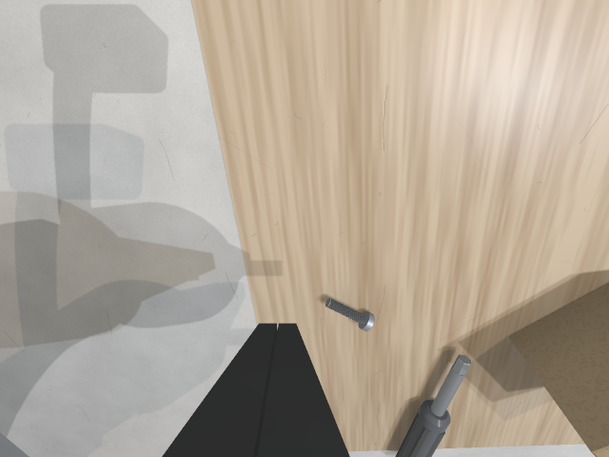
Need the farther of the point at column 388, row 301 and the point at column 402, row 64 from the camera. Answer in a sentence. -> Of the point at column 388, row 301 and the point at column 402, row 64, the one with the larger depth is the point at column 388, row 301.
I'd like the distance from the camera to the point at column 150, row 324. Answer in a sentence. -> The distance from the camera to the point at column 150, row 324 is 21.3 centimeters.
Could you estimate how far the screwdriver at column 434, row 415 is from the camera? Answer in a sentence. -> The distance from the camera to the screwdriver at column 434, row 415 is 22.5 centimeters.
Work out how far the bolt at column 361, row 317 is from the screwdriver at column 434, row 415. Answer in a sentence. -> The screwdriver at column 434, row 415 lies at a distance from the bolt at column 361, row 317 of about 9.8 centimeters.
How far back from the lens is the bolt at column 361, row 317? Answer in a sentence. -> The depth of the bolt at column 361, row 317 is 19.6 centimeters.
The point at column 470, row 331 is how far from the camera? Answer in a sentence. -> From where the picture was taken, the point at column 470, row 331 is about 21.0 centimeters away.
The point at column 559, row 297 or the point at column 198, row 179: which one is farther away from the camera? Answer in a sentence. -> Comparing the point at column 198, row 179 and the point at column 559, row 297, the more distant object is the point at column 559, row 297.
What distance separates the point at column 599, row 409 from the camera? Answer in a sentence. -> The point at column 599, row 409 appears at a camera distance of 15.6 centimeters.
